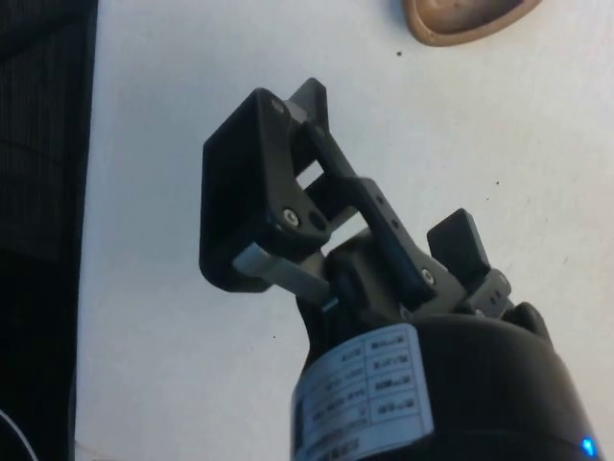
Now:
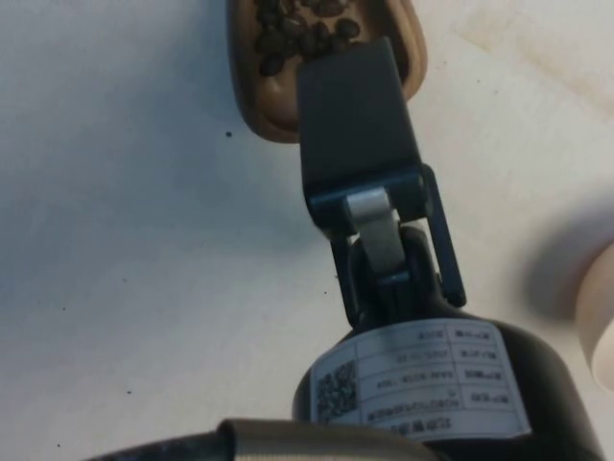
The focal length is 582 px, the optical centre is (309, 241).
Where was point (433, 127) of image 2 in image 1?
[573, 24]
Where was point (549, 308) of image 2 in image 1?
out of view
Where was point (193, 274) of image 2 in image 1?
[372, 174]
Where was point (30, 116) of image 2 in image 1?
[258, 46]
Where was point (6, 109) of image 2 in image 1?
[243, 41]
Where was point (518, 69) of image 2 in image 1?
out of view
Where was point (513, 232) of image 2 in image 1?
out of view
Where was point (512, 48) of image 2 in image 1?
out of view
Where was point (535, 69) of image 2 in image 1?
out of view
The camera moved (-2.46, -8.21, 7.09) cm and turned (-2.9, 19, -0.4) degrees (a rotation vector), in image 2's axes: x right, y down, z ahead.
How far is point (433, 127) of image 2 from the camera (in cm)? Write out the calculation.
Same point in image 1: (573, 24)
Lens distortion: small
With the camera's turn undone = (573, 24) rotated by (2.9, -19, 0.4) degrees = (368, 11)
Parallax in y = 11 - 127 = -116 px
Pixels from centre = 11 - 241 = -230 px
Depth = (focal length * move down - pixels from centre * move ahead) / parallax = (582 * (-8.21) - (-230) * 7.09) / (-116) = (-4778.22 - (-1630.7)) / (-116) = -3147.52 / (-116) = 27.1 cm
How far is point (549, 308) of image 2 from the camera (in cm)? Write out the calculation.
Same point in image 1: out of view, so can't triangulate
Estimated depth ~ 37.1 cm
